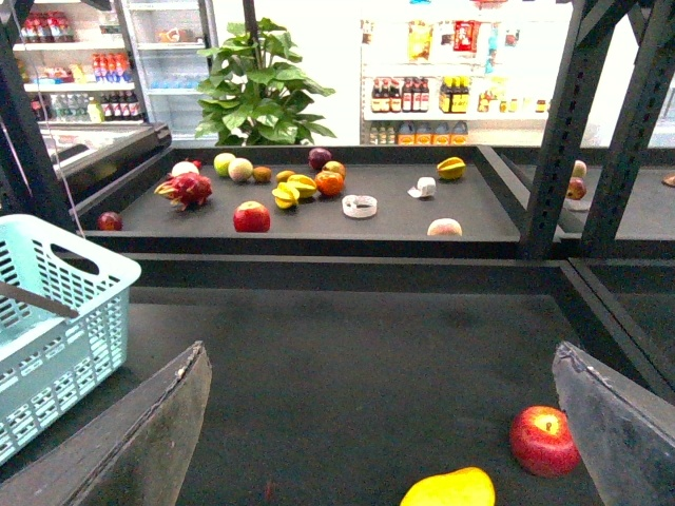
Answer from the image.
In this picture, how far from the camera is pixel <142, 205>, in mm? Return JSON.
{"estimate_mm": 1248}

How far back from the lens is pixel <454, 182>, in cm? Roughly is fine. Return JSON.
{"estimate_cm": 137}

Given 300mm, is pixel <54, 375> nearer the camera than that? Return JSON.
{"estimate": false}

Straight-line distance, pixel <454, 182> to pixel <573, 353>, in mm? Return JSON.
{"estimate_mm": 1349}

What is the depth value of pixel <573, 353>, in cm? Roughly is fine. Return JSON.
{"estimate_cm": 9}

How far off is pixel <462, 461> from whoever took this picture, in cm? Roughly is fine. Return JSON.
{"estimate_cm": 53}

